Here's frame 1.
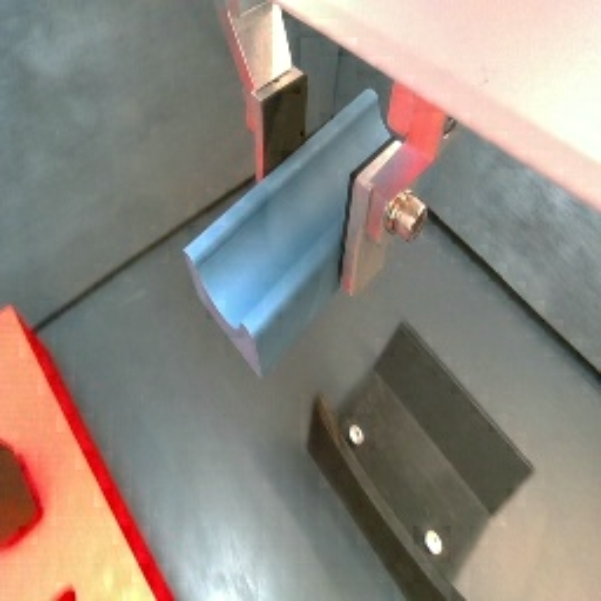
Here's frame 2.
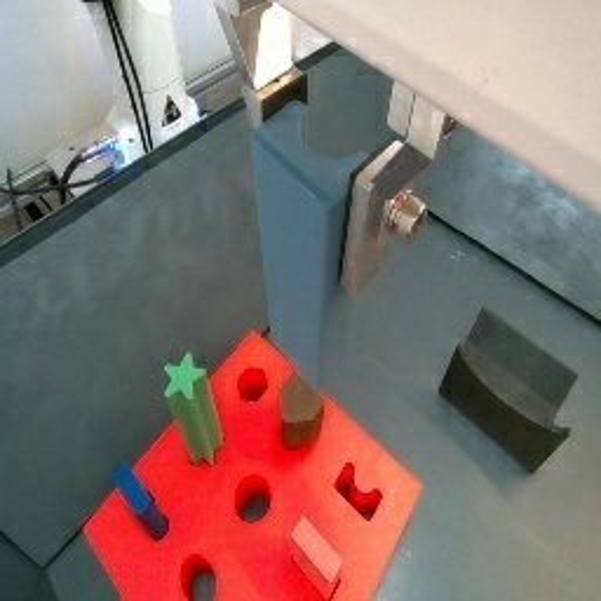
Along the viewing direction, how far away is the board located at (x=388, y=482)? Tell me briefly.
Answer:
Roughly 14.1 in.
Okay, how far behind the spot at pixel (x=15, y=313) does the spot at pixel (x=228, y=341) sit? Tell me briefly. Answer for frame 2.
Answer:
Close to 4.9 in.
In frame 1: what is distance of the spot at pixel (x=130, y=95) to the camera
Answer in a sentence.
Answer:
That's 13.1 in.
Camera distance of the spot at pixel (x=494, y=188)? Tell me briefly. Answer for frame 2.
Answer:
Maybe 22.8 in.
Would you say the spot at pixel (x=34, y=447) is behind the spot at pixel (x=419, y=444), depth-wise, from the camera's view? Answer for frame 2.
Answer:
No.
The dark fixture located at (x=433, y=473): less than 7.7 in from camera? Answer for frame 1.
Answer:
No.
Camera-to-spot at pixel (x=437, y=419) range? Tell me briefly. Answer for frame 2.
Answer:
Somewhere near 17.6 in.
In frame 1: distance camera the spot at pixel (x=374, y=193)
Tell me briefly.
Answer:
4.5 in from the camera.
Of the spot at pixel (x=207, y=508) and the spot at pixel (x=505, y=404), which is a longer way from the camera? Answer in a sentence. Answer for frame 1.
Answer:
The spot at pixel (x=505, y=404) is the more distant one.
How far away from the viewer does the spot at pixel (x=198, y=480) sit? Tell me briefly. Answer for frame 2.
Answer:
14.2 in, roughly.
